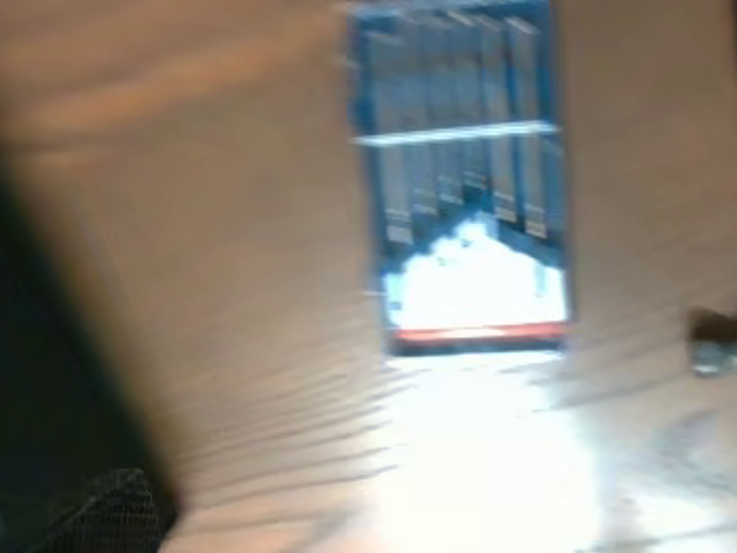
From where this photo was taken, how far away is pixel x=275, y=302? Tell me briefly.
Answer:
Roughly 28.7 centimeters from the viewpoint.
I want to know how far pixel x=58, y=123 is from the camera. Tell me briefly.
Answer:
29.1 centimeters from the camera.
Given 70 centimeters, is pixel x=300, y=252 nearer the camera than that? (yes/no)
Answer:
yes
